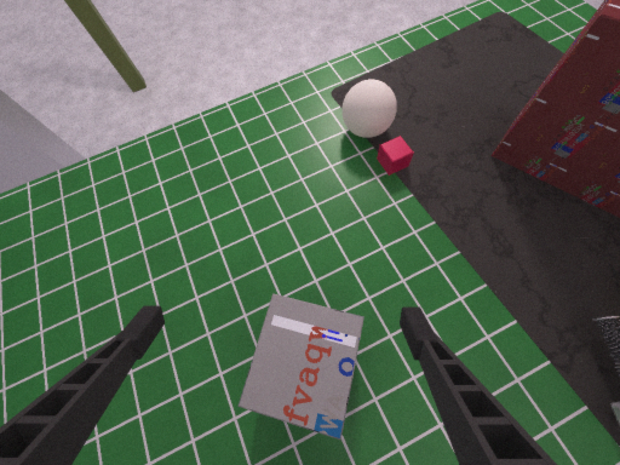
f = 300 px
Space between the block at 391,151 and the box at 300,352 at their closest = 15.8 centimeters
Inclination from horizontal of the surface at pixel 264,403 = 0 degrees
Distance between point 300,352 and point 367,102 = 23.3 centimeters
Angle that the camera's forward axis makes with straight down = 24 degrees
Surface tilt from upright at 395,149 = 90 degrees
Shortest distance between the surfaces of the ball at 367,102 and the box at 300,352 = 18.8 centimeters
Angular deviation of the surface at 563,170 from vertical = 0 degrees
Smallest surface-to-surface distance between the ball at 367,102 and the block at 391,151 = 1.4 centimeters
